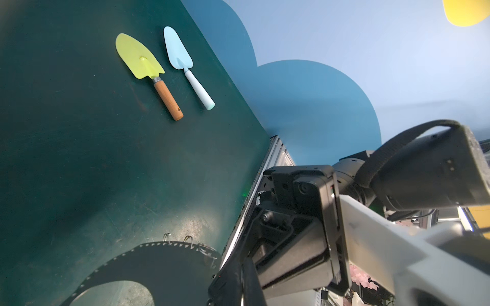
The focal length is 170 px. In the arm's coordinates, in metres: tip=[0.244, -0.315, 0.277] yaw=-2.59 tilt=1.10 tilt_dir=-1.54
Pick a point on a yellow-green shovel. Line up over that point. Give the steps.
Yellow-green shovel: at (140, 58)
Spot straight below the gripper: (120, 258)
Offset right in the image ≈ -0.052 m, after correcting for the viewing angle (in raw pixels, the point is right of the landing spot)
Offset up in the image ≈ 0.350 m
Image right, in the arm's axes = (cos(yaw), sin(yaw)) = (cos(-2.59), sin(-2.59)) = (-0.852, -0.524)
Image up, in the arm's axes = (-sin(yaw), cos(yaw)) = (0.524, -0.852)
Move = offset right × image right + offset up × image up = -0.052 × (-0.852, -0.524) + 0.350 × (0.524, -0.852) = (0.228, -0.271) m
Target = tip + move = (0.244, -0.315) + (0.228, -0.271) = (0.472, -0.586) m
Distance to move = √(0.228² + (-0.271)²) = 0.354 m
Lined up to begin with (within 0.02 m)? 0.354 ≥ 0.02, so no
